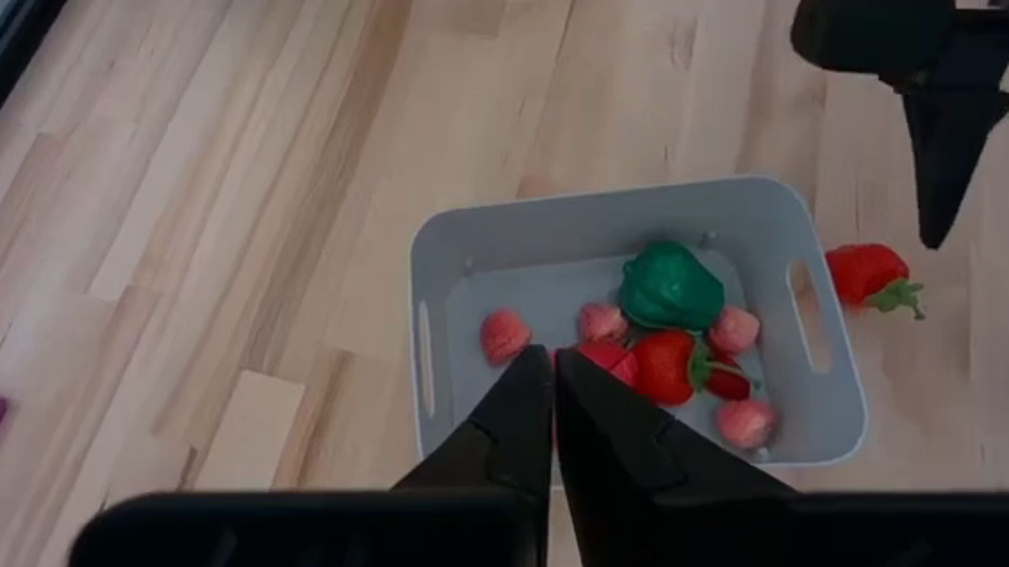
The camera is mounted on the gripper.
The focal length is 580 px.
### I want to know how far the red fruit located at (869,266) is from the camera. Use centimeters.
31.9 centimeters

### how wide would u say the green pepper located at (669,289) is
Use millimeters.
55 millimeters

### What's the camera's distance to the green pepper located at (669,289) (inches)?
12.1 inches

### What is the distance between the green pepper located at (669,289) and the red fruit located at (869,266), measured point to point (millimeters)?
116 millimeters

